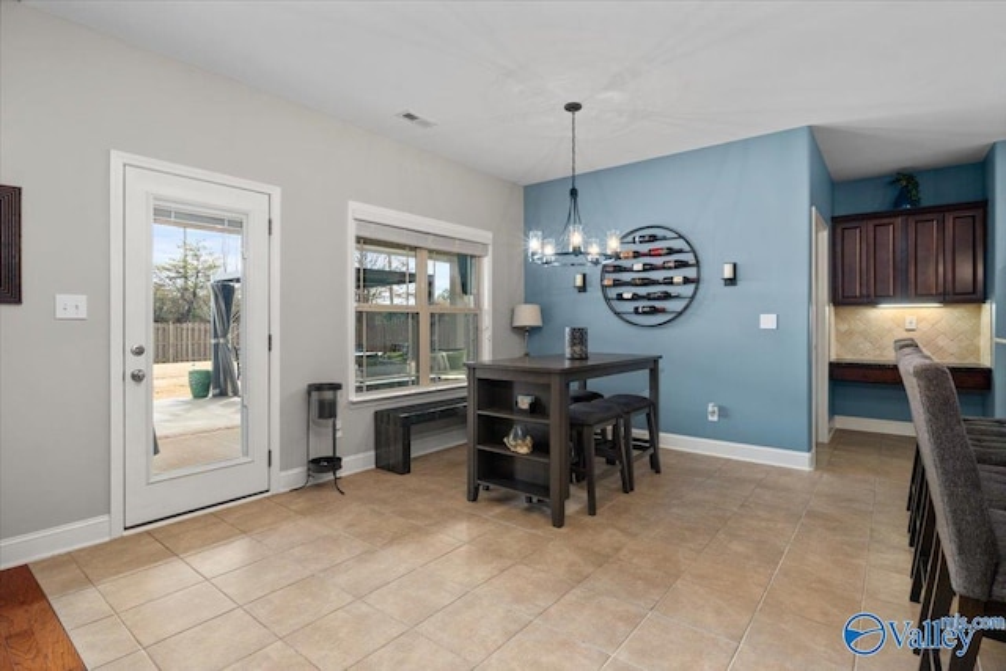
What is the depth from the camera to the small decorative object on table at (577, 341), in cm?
384.4
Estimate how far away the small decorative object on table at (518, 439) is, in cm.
333.6
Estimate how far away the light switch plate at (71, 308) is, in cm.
273.6
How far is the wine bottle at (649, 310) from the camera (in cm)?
506.1
